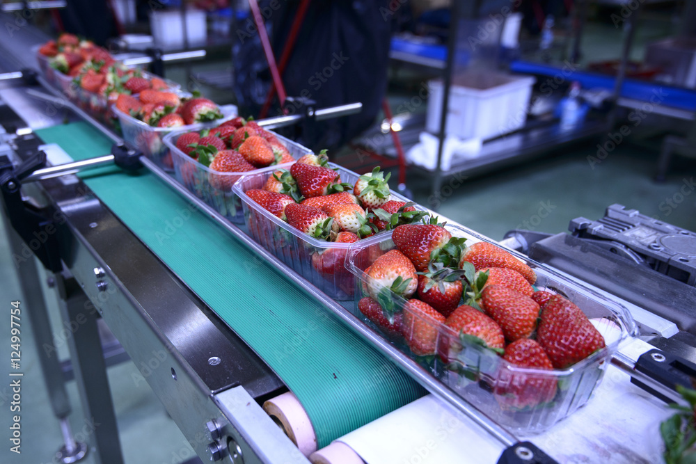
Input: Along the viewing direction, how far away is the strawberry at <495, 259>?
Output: roughly 53.8 cm
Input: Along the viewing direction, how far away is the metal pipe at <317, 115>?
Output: roughly 89.4 cm
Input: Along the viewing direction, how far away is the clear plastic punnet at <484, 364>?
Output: roughly 45.5 cm
